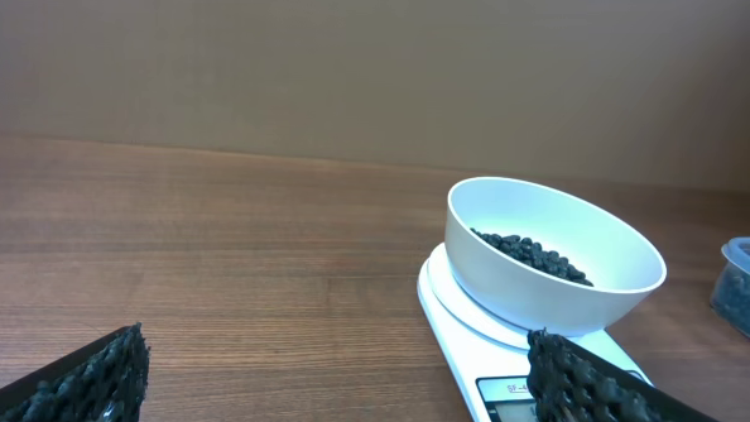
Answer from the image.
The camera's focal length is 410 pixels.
> What is the forward (approach-axis) distance from the jaw tips to the bowl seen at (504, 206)? Roughly is fine.
295 mm
> In image terms, is the bowl left of the end effector? Answer yes or no.
No
> Depth to the scale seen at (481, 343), please. Roughly is fine.
312 mm
